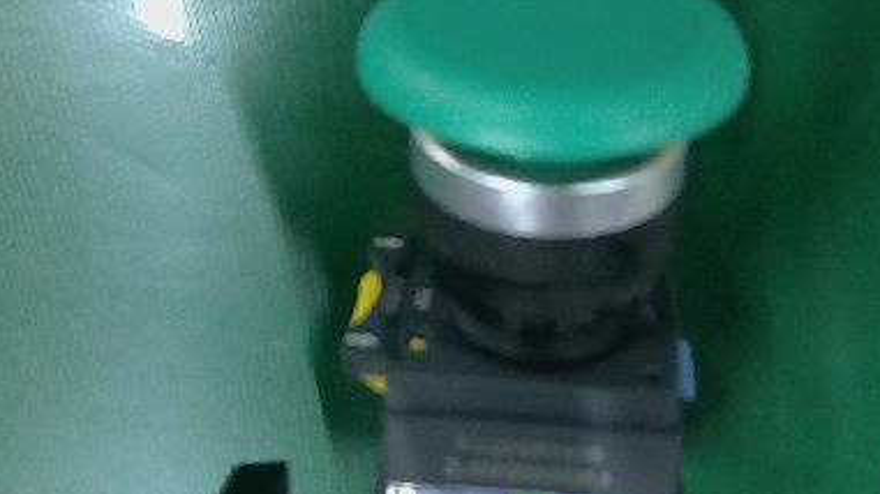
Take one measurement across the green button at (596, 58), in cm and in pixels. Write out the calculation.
Real size ≈ 4.4 cm
Opposite edges: (359, 58), (747, 58)
Size in the image = 747 - 359 = 388 px
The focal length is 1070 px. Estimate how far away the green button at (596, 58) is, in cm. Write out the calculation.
Distance = focal length * real size / size in the image = 1070 * 4.4 / 388 = 12.1 cm
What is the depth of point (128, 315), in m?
0.149
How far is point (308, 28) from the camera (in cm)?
13.3
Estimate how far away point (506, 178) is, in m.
0.118
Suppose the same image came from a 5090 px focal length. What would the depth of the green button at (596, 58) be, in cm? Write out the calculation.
Distance = focal length * real size / size in the image = 5090 * 4.4 / 388 = 57.7 cm
